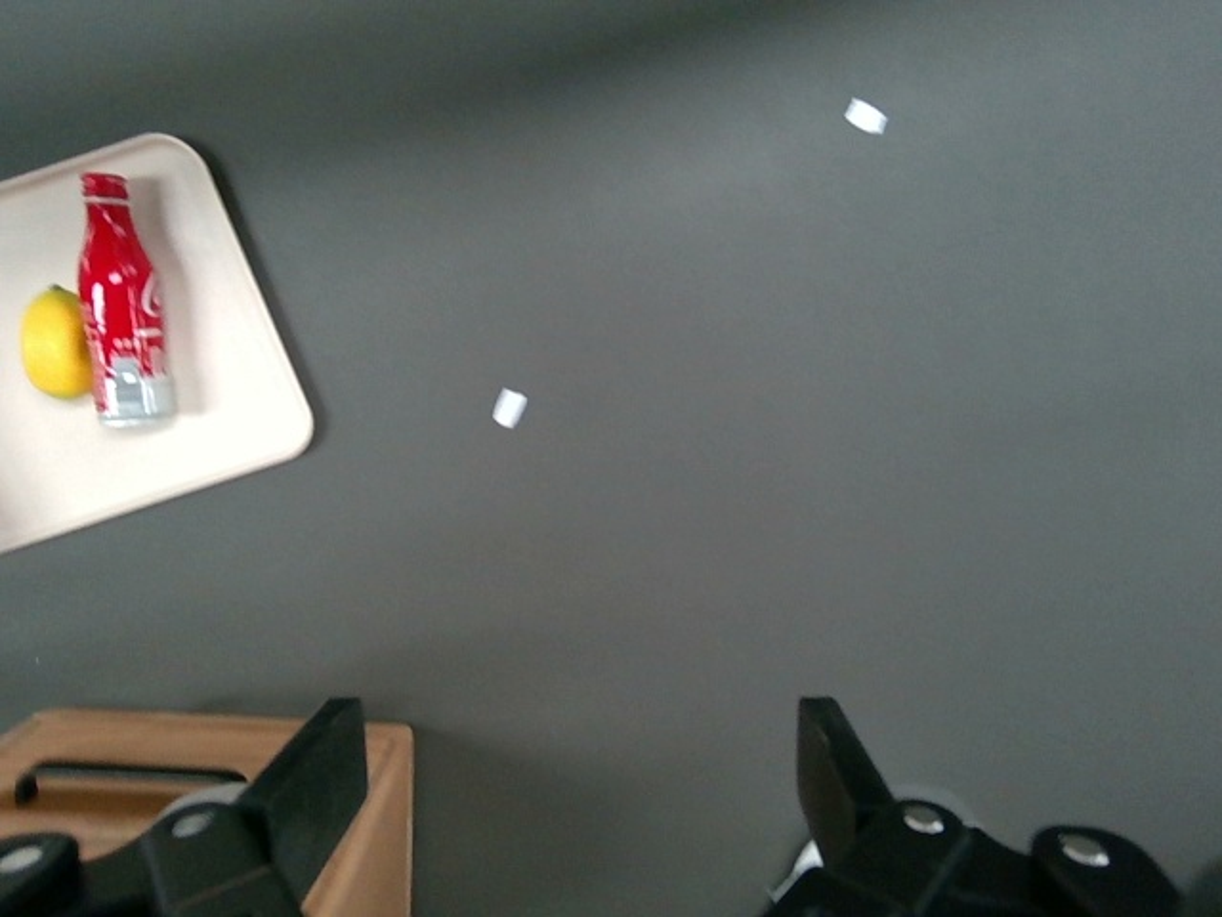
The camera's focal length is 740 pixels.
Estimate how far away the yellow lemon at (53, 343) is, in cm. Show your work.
Real size ≈ 8.1 cm
Endpoints: (44, 290), (63, 397)
Apparent size = √((63 − 44)² + (397 − 290)²) = 109 px
Distance = focal length × real size ÷ apparent size = 740 × 8.1 ÷ 109 = 55.0 cm
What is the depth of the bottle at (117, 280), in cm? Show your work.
Real size ≈ 18.2 cm
Endpoints: (102, 174), (138, 422)
Apparent size = √((138 − 102)² + (422 − 174)²) = 251 px
Distance = focal length × real size ÷ apparent size = 740 × 18.2 ÷ 251 = 53.7 cm
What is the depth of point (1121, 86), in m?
0.596
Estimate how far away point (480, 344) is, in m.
0.608
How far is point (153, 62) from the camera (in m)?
0.548
